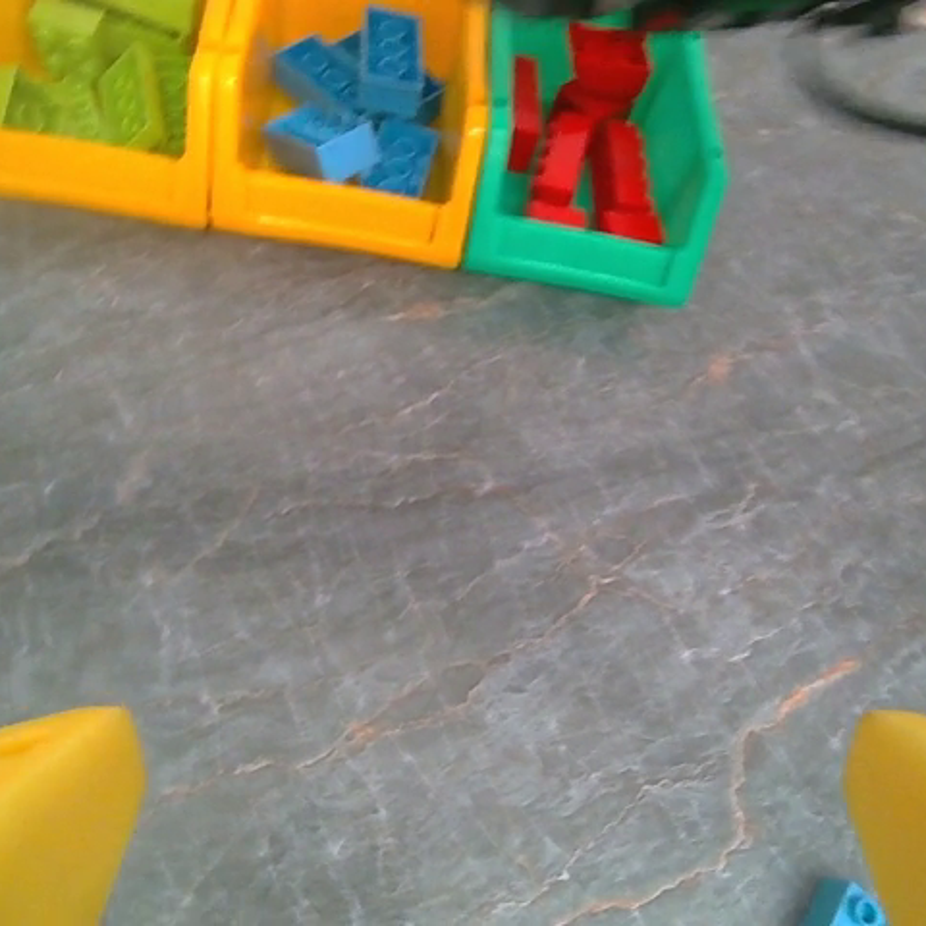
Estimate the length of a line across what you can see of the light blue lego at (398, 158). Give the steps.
Actual size ≈ 2.8 cm
Opposite edges: (380, 152), (431, 169)
Size in the image = √((431 - 380)² + (169 - 152)²) = 54 px
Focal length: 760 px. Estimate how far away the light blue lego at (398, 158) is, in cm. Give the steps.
Depth = focal length · actual size / size in the image = 760 · 2.8 / 54 = 39.4 cm
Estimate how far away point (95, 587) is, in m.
0.303
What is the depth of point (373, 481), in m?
0.349
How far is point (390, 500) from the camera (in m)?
0.347
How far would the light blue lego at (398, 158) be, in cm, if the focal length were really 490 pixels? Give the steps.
Depth = focal length · actual size / size in the image = 490 · 2.8 / 54 = 25.4 cm
